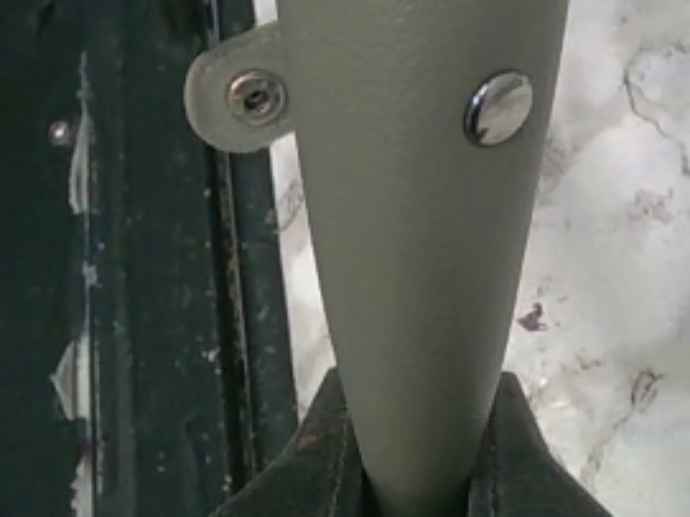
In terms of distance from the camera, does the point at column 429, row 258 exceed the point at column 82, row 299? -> No.
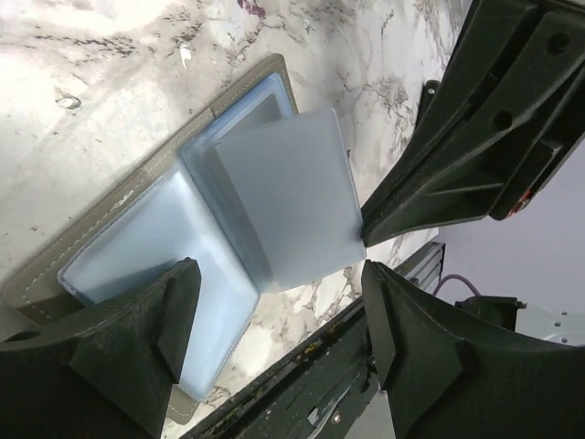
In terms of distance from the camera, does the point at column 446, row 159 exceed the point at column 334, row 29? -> No.
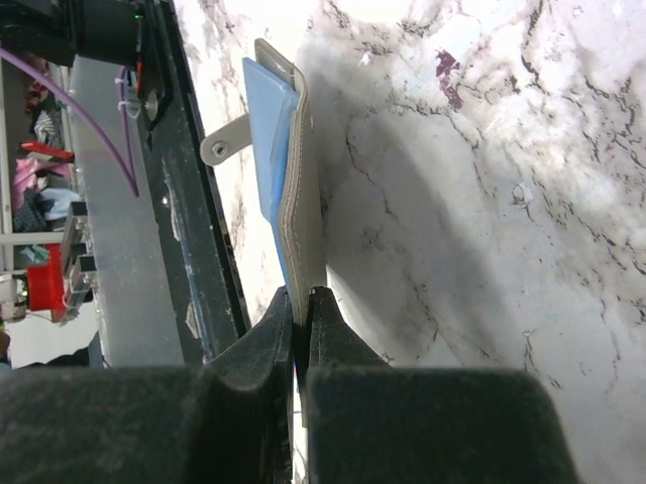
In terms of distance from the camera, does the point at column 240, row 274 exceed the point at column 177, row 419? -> Yes.
